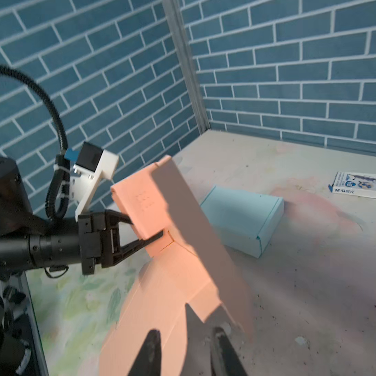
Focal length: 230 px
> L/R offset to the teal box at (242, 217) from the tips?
Right 11.8 cm.
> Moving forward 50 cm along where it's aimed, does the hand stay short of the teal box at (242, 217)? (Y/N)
N.
